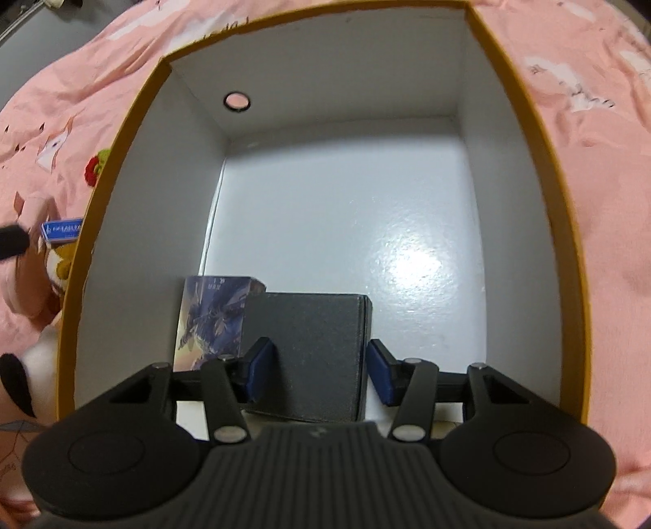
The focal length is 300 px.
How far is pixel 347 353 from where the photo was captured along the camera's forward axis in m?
0.15

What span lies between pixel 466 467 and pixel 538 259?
0.10m

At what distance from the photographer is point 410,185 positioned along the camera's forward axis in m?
0.21

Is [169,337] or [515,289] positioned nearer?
[515,289]

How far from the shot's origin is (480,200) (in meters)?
0.19

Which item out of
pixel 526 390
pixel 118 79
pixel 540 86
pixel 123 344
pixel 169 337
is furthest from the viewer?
pixel 118 79

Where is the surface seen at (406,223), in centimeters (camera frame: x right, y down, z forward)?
(6.0, -3.5, 20.3)

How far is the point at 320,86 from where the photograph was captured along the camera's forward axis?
0.20 meters

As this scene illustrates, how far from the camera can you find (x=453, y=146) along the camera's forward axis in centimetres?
21.2

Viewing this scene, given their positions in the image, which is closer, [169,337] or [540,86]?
[169,337]

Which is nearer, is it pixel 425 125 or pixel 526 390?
pixel 526 390

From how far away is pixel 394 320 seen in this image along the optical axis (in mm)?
185

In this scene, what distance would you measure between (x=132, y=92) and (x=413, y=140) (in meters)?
0.40

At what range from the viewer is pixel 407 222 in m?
0.20

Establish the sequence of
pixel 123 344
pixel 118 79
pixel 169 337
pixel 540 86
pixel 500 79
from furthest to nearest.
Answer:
pixel 118 79, pixel 540 86, pixel 169 337, pixel 123 344, pixel 500 79

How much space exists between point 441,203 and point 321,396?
0.500 ft

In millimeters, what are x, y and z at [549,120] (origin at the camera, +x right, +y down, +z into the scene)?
(221, -147, 203)

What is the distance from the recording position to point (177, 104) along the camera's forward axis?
0.607 feet

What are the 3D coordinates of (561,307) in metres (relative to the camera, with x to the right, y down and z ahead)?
(0.086, 0.012, 0.083)

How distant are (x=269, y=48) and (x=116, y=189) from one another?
139mm

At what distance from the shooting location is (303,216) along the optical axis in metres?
0.22

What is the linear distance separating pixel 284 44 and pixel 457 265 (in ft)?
0.63

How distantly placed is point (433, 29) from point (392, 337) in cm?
20.5
